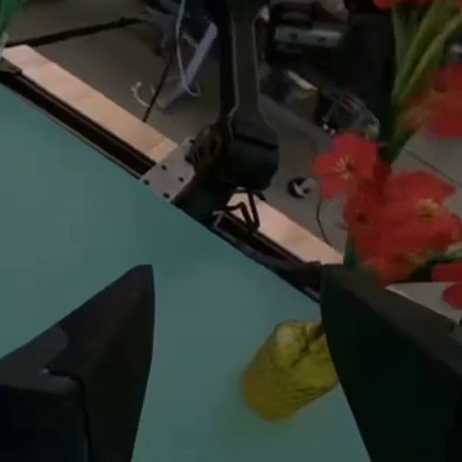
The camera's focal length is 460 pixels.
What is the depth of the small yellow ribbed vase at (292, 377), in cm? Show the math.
Actual size ≈ 6.6 cm
Edge pixels: (267, 338), (308, 402)
Size in the image = √((308 − 267)² + (402 − 338)²) = 76 px
Distance = focal length × actual size / size in the image = 460 × 6.6 / 76 = 39.9 cm
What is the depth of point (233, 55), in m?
0.57
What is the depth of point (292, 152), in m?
3.08
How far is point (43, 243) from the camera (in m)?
0.47
